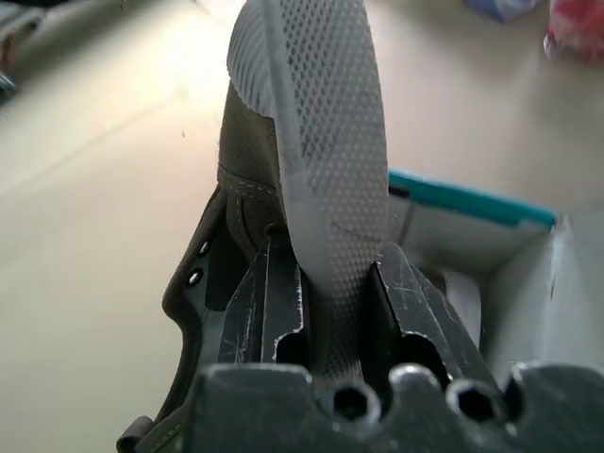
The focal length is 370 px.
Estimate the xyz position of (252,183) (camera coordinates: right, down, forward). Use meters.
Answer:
(-0.012, -0.012, 0.101)

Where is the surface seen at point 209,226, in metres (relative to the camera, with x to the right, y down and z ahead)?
(-0.028, 0.000, 0.117)

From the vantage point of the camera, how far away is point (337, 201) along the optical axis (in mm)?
63

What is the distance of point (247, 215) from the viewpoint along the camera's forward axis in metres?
0.11

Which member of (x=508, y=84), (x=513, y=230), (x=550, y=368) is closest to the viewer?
(x=550, y=368)

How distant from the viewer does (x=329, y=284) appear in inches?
2.66

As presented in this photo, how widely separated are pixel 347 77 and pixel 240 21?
23 millimetres

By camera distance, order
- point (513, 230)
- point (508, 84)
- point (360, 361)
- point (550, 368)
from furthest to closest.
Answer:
point (508, 84), point (513, 230), point (360, 361), point (550, 368)

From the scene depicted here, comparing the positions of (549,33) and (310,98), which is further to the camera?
(549,33)

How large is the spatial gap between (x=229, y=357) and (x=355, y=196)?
33 millimetres

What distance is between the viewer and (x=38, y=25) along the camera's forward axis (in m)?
0.42

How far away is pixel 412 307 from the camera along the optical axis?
0.06 m

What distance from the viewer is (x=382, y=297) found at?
6.4 centimetres

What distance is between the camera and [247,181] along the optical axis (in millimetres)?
102

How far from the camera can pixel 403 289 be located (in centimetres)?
6.6

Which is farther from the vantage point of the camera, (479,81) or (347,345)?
(479,81)

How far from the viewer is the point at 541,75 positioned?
0.31 m

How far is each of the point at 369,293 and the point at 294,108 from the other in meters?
0.04

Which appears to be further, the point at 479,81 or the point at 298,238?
the point at 479,81

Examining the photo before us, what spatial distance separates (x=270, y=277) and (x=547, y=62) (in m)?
0.36

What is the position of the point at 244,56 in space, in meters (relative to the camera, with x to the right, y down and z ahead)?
(-0.010, -0.031, 0.067)

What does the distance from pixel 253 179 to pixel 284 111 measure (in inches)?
1.56
